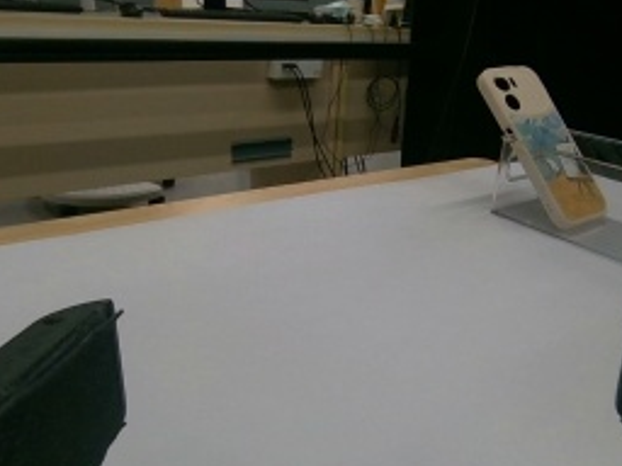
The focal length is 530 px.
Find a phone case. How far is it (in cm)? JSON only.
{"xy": [516, 95], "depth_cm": 49.9}
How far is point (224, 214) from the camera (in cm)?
47.1
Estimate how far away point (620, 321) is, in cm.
33.6
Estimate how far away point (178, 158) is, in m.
1.536
